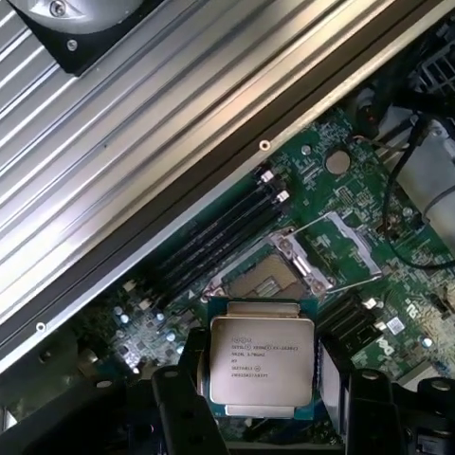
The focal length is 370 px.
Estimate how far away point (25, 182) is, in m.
0.35
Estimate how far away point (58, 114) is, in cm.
34.6
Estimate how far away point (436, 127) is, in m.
0.32
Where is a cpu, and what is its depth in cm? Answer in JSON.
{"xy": [261, 361], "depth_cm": 13.7}
